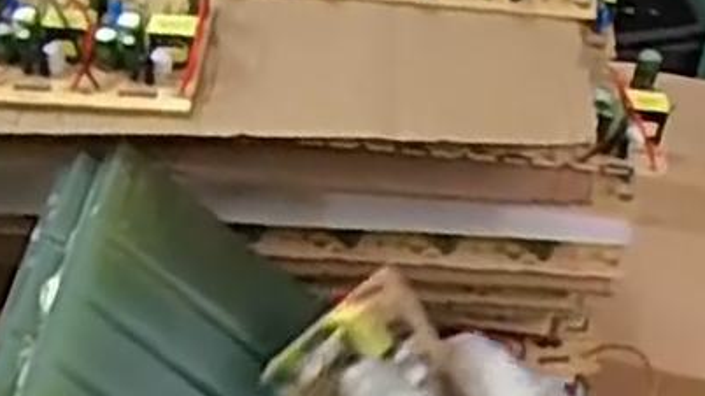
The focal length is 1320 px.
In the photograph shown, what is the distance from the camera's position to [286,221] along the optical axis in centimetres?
45.8

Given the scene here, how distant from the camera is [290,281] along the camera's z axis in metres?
0.467

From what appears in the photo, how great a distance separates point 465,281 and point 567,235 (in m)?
0.041

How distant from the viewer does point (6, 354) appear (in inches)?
14.82

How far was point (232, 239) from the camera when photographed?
0.455 metres

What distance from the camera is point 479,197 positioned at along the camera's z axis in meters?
0.440

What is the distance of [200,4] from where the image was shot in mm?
448

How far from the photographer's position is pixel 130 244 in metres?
0.410

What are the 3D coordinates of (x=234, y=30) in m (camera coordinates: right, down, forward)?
(-0.041, -0.058, 0.458)

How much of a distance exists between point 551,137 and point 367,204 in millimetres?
68

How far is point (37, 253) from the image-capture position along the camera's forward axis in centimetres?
39.9

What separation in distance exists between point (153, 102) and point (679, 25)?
128.2 cm

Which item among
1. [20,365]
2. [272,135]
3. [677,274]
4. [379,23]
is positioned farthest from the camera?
[677,274]

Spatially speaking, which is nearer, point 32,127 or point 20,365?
point 20,365

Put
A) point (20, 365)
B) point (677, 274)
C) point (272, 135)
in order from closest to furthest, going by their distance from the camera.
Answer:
point (20, 365) < point (272, 135) < point (677, 274)

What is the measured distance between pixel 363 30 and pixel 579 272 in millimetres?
116

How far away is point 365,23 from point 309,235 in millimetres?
78

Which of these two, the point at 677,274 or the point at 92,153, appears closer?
the point at 92,153

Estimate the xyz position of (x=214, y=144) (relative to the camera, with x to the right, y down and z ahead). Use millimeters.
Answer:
(-44, -17, 425)

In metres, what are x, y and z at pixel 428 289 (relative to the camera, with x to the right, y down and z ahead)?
(0.028, 0.033, 0.480)

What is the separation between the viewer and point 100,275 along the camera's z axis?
1.298ft

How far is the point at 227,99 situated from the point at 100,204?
54mm

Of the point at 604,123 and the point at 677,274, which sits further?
the point at 677,274
